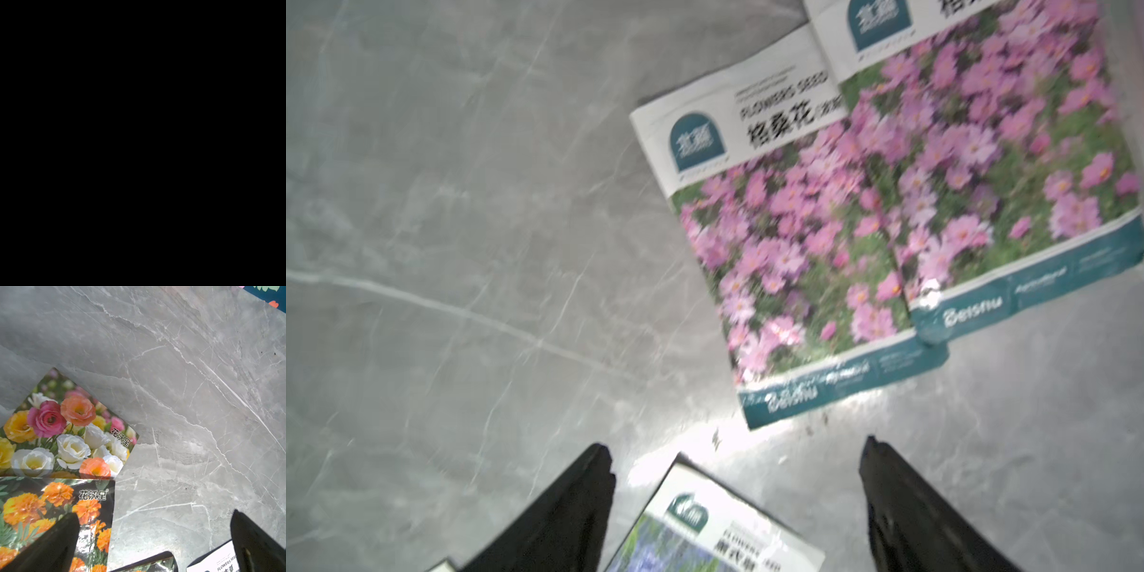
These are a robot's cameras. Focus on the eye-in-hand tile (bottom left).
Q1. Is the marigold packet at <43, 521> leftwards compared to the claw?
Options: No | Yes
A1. Yes

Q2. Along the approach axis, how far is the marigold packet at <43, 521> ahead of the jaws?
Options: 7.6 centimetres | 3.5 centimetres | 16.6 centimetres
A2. 3.5 centimetres

